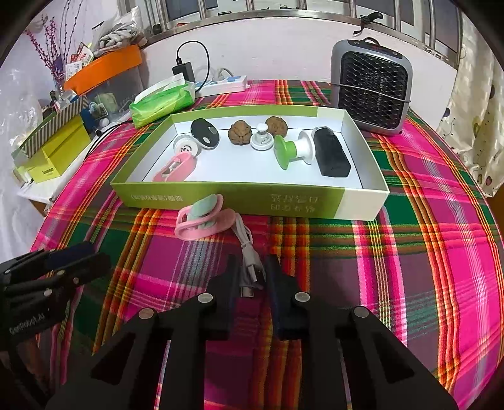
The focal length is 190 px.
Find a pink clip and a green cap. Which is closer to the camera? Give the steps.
Pink clip: pixel (186, 229), depth ≈ 13.8 cm
Green cap: pixel (286, 151), depth ≈ 16.6 cm
Comparison: 13.8 < 16.6
Closer: pink clip
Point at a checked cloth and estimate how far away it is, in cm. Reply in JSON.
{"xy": [413, 251], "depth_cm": 11.6}
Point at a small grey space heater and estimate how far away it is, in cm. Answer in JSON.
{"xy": [371, 76], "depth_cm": 16.3}
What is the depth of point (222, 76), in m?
0.389
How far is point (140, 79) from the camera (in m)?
0.455
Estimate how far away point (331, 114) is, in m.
0.207
